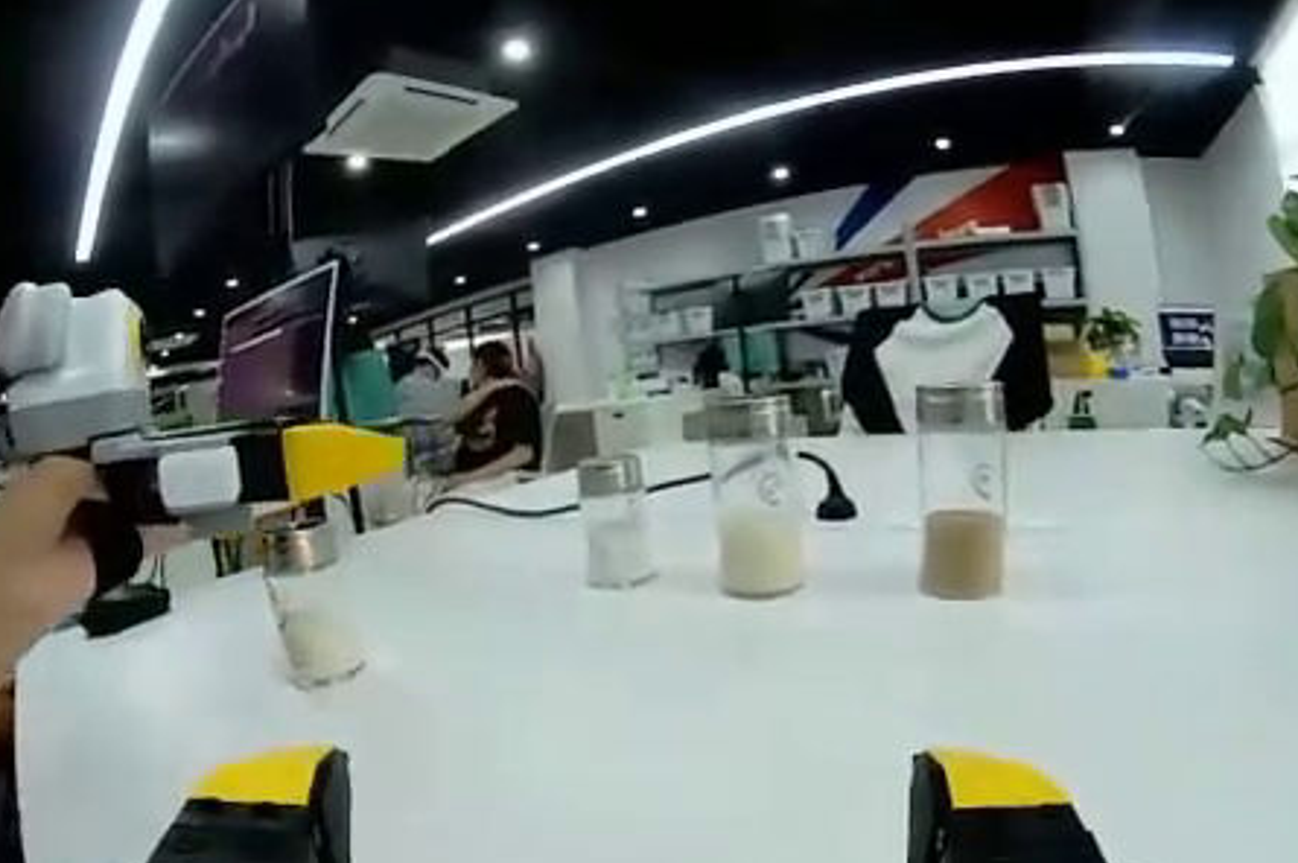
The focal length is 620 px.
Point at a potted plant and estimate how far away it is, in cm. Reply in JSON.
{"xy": [1112, 336], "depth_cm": 218.9}
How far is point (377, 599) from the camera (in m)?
0.459
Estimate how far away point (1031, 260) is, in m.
3.841
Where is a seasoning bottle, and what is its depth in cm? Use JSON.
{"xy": [748, 427], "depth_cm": 35.6}
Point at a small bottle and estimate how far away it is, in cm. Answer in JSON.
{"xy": [613, 500], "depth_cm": 41.5}
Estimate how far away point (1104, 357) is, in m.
2.211
